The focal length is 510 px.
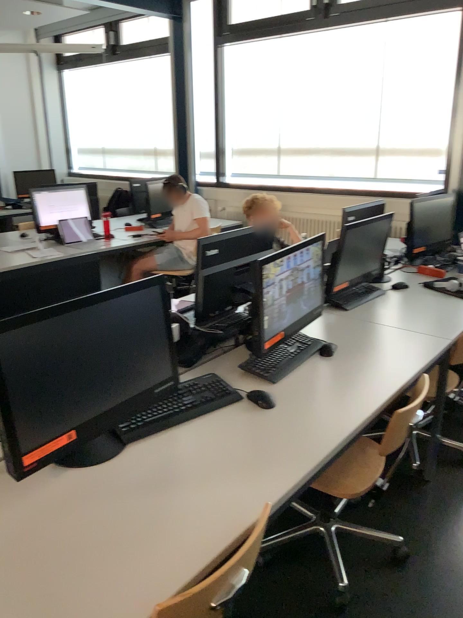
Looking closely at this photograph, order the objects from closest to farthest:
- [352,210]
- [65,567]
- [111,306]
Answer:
1. [65,567]
2. [111,306]
3. [352,210]

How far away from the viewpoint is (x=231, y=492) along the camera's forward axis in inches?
51.8

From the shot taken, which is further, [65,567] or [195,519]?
[195,519]

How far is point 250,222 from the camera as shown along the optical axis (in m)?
2.63

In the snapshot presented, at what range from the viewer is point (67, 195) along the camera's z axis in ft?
15.8

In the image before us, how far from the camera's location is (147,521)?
1.21m

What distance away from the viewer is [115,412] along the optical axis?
5.05 feet

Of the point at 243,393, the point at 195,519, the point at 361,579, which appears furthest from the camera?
the point at 361,579

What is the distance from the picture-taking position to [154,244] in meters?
4.83

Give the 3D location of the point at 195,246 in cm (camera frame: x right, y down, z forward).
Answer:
(-16, -25, 228)

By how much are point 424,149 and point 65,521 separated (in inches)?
172

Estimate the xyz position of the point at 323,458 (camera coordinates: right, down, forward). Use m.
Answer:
(0.27, 0.46, 1.51)

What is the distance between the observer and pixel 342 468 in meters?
1.94

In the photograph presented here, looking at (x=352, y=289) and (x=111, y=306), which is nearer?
(x=111, y=306)

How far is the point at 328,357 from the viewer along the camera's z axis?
6.99 feet

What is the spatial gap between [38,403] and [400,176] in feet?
14.0

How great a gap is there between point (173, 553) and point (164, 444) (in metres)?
0.43

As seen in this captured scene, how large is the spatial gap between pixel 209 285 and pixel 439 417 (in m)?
1.38

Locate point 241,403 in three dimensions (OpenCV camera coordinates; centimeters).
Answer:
(4, 35, 177)

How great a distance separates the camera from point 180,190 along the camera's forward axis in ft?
15.4

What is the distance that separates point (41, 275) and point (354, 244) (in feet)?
5.42

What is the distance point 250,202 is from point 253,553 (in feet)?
6.50

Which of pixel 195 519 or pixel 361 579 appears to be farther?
pixel 361 579
